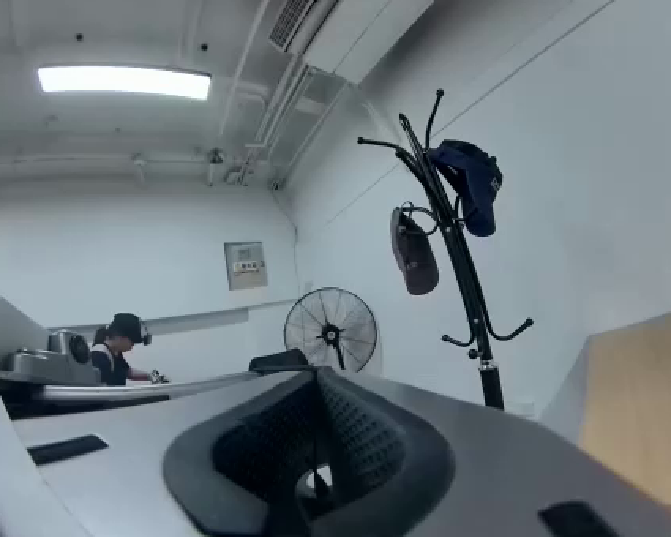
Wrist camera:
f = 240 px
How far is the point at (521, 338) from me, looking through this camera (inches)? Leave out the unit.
46
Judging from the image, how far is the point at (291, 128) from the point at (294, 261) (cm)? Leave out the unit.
158
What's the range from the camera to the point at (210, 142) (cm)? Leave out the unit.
222
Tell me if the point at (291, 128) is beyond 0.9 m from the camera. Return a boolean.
true
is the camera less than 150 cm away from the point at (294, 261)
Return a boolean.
false
